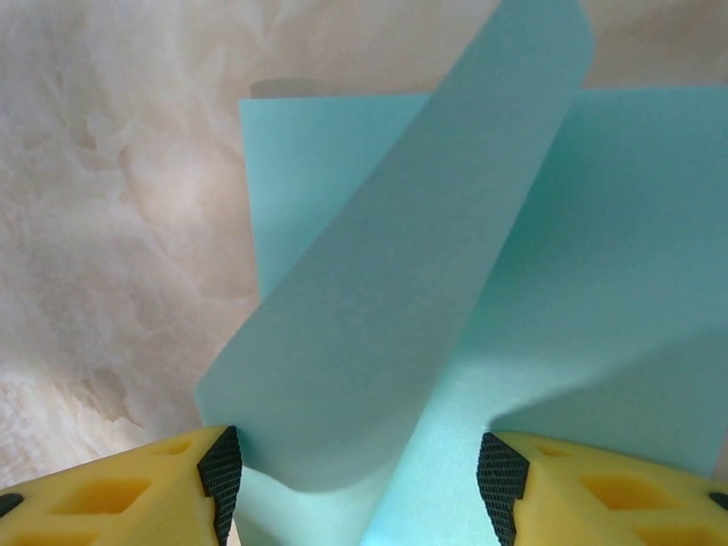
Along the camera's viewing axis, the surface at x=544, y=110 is 0.065 metres out.
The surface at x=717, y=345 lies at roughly 0.064 metres from the camera.
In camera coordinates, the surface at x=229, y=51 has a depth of 0.097 metres.
